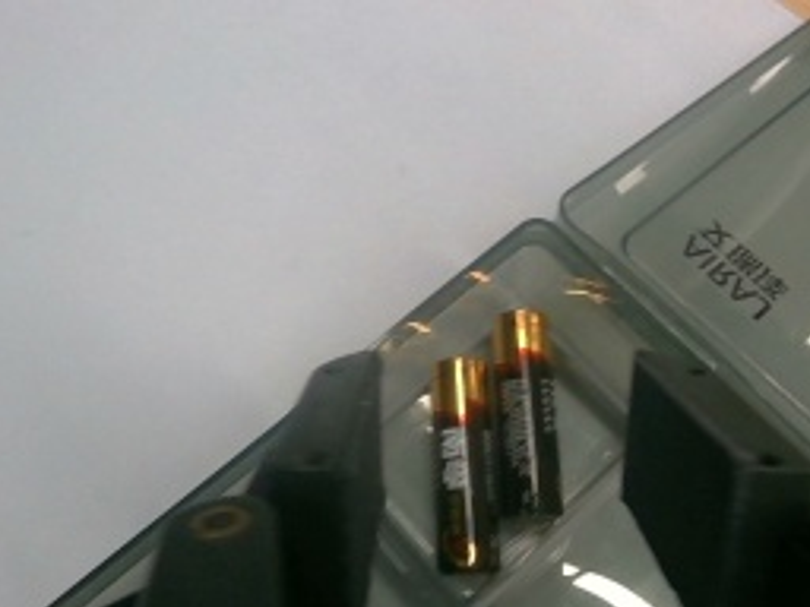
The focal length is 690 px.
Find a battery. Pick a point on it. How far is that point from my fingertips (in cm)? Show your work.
Where the fingertips would meet: pixel (496, 418), depth ≈ 11.2 cm
Battery: pixel (523, 361), depth ≈ 16.2 cm
Forward = object depth − fingertip depth = 16.2 − 11.2 = 5.0 cm
Right of the fingertips ≈ 1.0 cm
Down from the fingertips ≈ -1.0 cm
Total distance = √(forward² + right² + down²) = √(5.0² + 1.0² + (-1.0)²) = 5.2 cm
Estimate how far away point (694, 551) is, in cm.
8.1
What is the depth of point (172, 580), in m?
0.061
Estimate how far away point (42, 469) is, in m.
0.168
